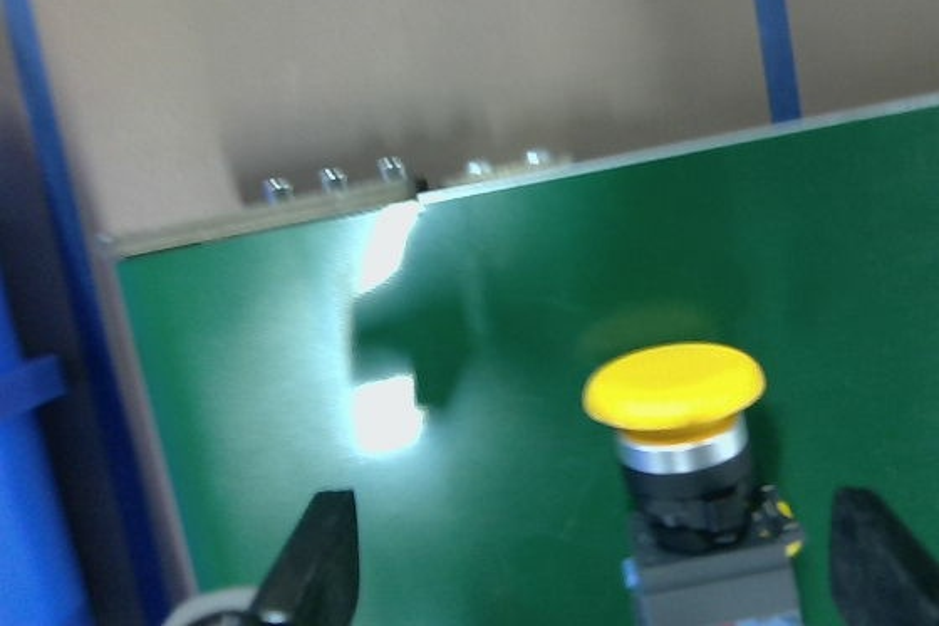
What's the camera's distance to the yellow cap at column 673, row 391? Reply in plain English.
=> The yellow cap at column 673, row 391 is at a depth of 18.1 cm.
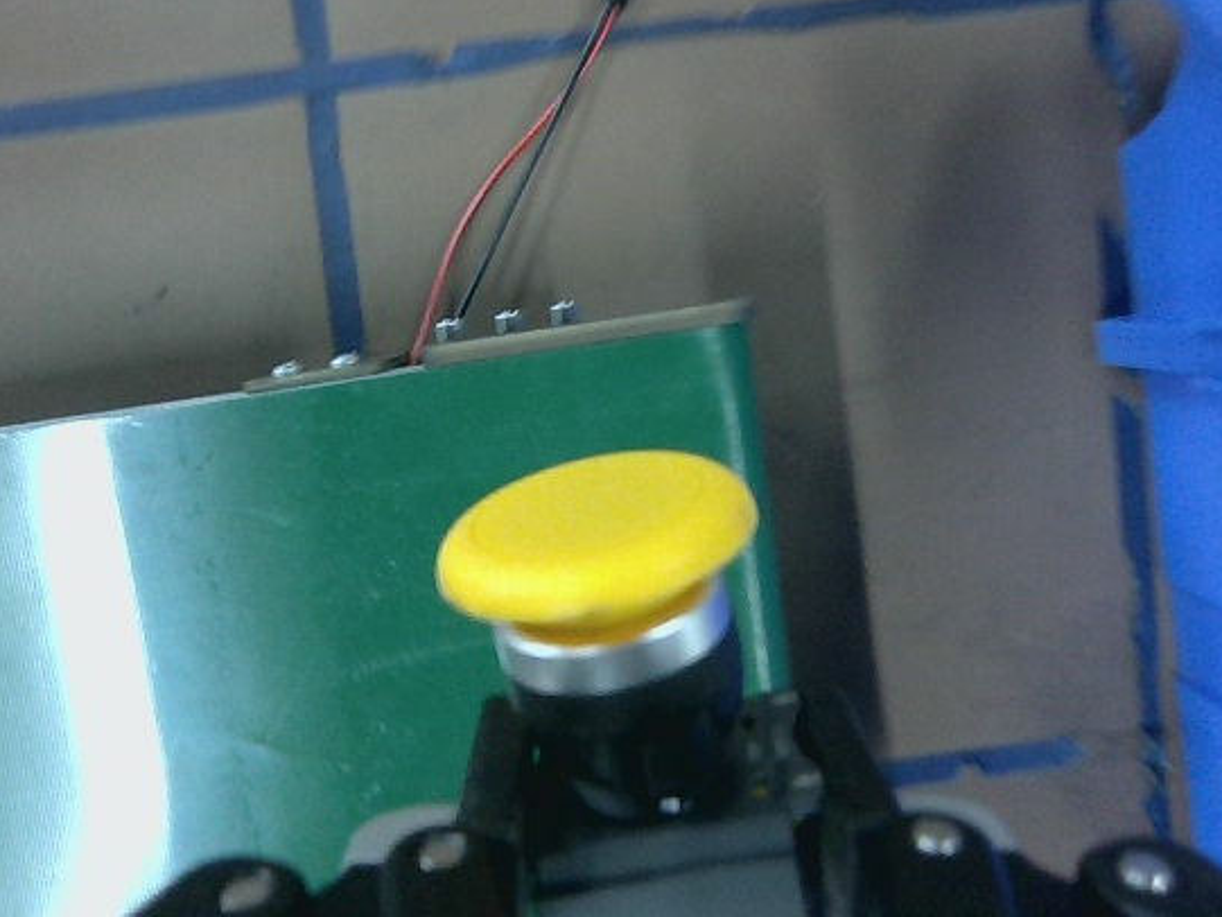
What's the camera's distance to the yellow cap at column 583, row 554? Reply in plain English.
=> The yellow cap at column 583, row 554 is at a depth of 13.9 cm.
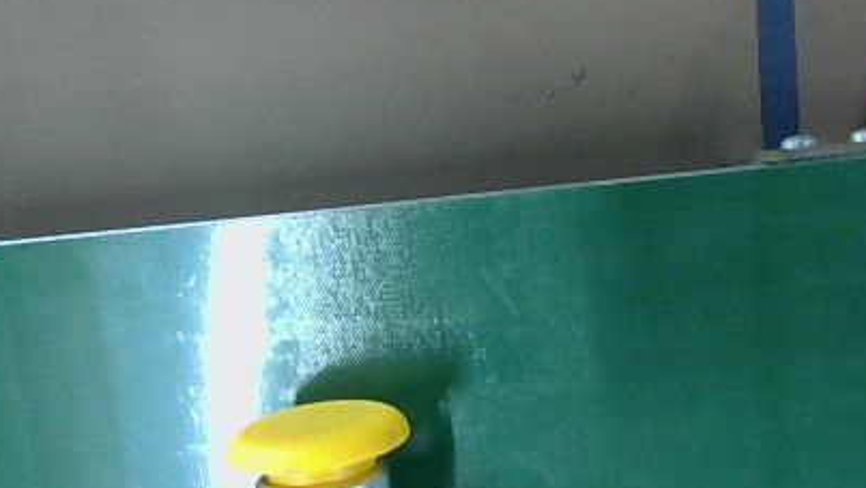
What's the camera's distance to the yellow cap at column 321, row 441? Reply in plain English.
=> The yellow cap at column 321, row 441 is at a depth of 21.3 cm.
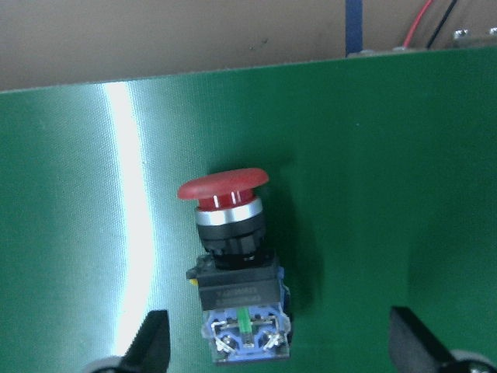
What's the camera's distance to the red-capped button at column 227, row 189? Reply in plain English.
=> The red-capped button at column 227, row 189 is at a depth of 15.0 cm.
